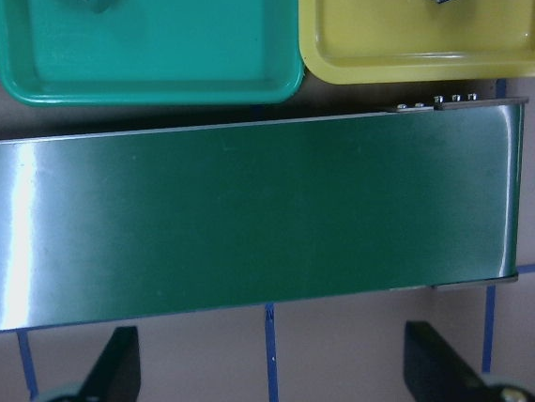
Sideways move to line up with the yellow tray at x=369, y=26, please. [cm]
right 10.7 cm

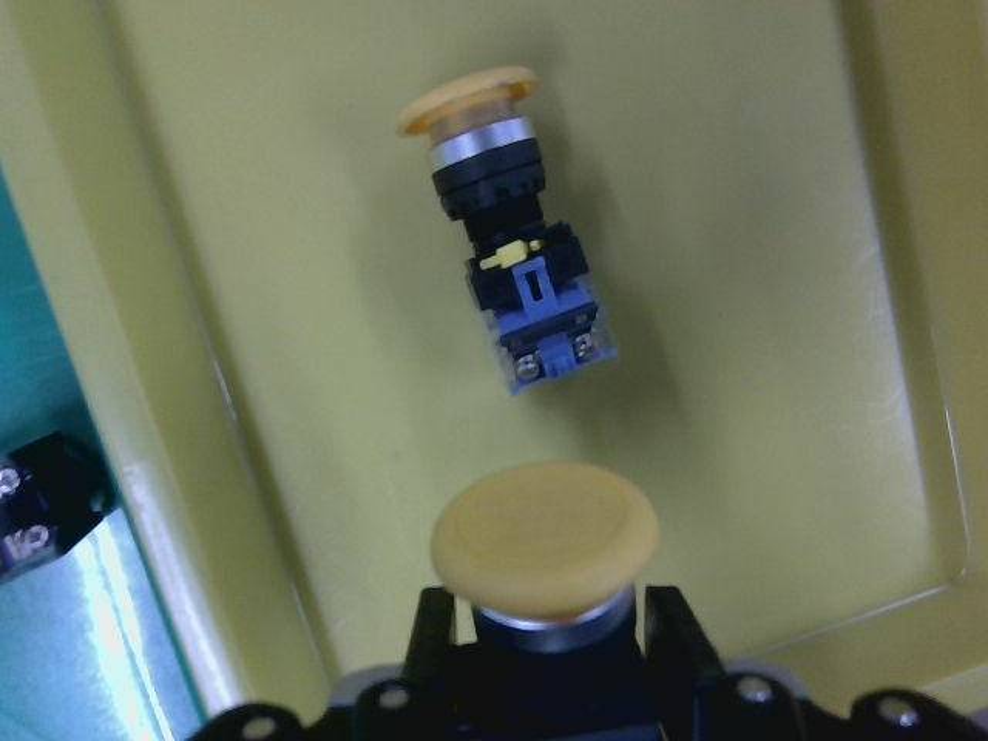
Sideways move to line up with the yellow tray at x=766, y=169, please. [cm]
right 6.9 cm

